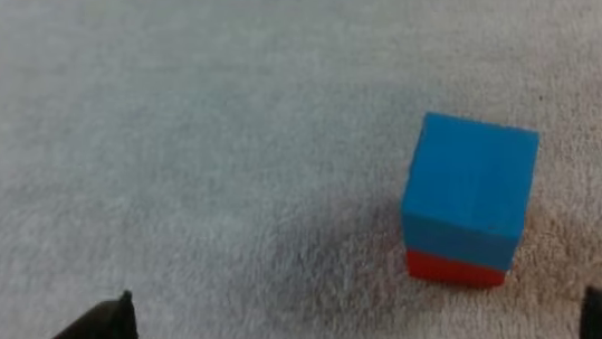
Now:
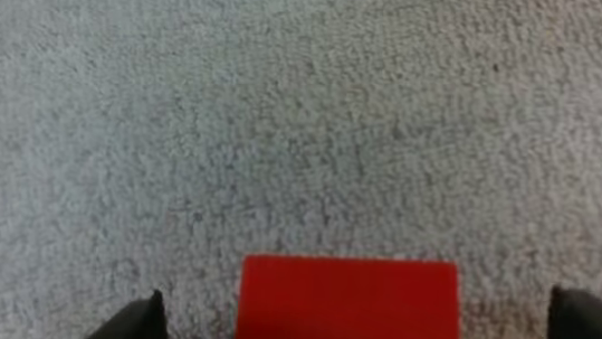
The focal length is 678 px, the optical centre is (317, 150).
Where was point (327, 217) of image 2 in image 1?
hidden
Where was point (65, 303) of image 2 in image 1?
[294, 178]
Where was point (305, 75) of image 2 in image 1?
[436, 86]
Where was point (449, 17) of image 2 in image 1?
[520, 68]
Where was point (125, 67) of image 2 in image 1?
[340, 67]
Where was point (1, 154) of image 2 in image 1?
[270, 100]
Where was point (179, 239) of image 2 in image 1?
[357, 155]
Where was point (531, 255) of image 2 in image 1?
[539, 191]
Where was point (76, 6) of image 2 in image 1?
[318, 31]
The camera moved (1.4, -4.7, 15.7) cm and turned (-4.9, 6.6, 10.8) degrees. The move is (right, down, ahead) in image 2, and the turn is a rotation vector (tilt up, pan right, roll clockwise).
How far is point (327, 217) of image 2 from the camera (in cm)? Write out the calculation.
Same point in image 1: hidden, so can't triangulate
Depth by eye ≈ 16.6 cm
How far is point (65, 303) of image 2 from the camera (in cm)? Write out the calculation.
Same point in image 1: (294, 178)
Lens distortion: small
Without the rotation = (294, 178) rotated by (4.9, -6.6, -10.8) degrees = (216, 132)
Shift in y = 132 − 303 = -171 px
Pixels from centre = 132 − 150 = -18 px
Depth = (focal length × move down − pixels from centre × move ahead) / shift = (678 × (-4.7) − (-18) × 15.7) / (-171) = (-3186.6 − (-282.6)) / (-171) = -2904 / (-171) = 17.0 cm
